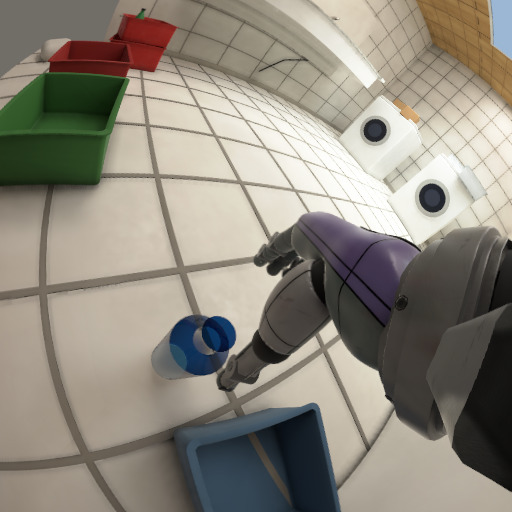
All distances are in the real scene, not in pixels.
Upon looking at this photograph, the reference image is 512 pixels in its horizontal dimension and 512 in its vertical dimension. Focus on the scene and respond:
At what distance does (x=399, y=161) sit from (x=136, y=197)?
3.113 meters

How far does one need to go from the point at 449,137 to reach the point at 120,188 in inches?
149.32

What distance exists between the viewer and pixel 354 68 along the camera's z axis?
1474mm

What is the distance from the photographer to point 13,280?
23.7 cm

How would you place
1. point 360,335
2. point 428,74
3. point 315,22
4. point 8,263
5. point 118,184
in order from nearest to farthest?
1. point 360,335
2. point 8,263
3. point 118,184
4. point 315,22
5. point 428,74

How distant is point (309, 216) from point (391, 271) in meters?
0.071

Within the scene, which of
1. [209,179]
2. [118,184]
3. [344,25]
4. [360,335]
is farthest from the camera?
[344,25]

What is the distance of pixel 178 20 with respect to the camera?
105.2 centimetres

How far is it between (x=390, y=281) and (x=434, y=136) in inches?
148.68

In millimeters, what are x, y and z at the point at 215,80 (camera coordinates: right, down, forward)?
(-333, -1443, 1420)

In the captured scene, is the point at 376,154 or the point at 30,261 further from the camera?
the point at 376,154

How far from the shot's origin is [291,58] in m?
1.798

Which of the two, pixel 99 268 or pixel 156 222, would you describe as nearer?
pixel 99 268

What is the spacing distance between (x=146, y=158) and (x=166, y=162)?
0.066m

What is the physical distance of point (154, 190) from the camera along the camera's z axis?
1.758ft

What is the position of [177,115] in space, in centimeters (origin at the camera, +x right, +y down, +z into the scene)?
(-34.5, -61.7, 80.5)

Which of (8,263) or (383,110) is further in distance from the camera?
(383,110)

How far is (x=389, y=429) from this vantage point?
458 millimetres

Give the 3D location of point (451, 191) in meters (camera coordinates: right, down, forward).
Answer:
(1.985, -0.655, 1.587)

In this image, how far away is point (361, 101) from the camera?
8.875 feet

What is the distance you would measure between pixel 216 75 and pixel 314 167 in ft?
4.375

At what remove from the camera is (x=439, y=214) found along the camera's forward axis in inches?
68.00

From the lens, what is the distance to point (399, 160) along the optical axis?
2346 millimetres
